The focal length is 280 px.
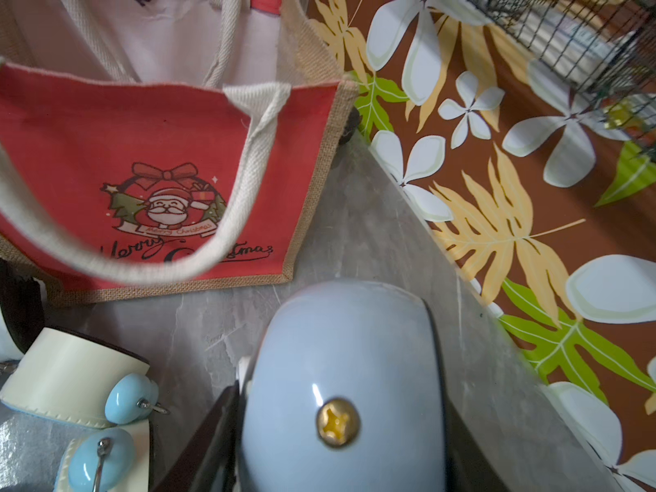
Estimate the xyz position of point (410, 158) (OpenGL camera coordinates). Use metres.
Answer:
(0.157, 0.157, -0.542)

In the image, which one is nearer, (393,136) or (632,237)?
(632,237)

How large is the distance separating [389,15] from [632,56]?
355mm

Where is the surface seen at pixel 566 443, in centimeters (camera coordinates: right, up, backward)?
(32.3, -25.0, -39.4)

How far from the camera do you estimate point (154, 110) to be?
159mm

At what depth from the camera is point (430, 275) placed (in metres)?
0.460

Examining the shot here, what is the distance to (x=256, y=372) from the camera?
0.080m

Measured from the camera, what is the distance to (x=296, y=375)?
0.233ft

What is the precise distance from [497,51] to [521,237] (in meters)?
0.242

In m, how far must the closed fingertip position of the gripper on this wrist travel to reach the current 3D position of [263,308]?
0.258

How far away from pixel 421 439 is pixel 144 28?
34.1 centimetres

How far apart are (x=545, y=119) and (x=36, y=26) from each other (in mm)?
542

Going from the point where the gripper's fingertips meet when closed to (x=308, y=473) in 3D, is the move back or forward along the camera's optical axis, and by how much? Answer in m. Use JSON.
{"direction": "back", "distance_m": 0.032}

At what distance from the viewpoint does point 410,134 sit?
528 millimetres

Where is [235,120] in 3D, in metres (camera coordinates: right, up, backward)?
(-0.061, 0.077, -0.179)

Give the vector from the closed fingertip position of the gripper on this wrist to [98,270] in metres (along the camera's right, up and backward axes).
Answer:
(-0.150, 0.035, -0.082)

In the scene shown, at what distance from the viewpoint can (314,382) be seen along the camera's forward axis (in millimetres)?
69

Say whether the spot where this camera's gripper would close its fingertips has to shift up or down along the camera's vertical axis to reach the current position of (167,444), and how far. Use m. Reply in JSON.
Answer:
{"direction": "down", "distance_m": 0.122}

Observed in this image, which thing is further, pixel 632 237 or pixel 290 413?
pixel 632 237

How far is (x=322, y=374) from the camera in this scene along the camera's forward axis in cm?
6.9

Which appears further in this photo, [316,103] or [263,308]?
[263,308]

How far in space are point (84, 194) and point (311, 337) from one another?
0.223m

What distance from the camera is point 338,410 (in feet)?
0.212

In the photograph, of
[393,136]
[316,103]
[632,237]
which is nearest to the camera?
[316,103]

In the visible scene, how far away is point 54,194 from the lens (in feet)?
0.614

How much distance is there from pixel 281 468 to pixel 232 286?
29.0 centimetres

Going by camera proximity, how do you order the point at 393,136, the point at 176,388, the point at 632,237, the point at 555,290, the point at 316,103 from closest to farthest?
1. the point at 316,103
2. the point at 176,388
3. the point at 632,237
4. the point at 555,290
5. the point at 393,136
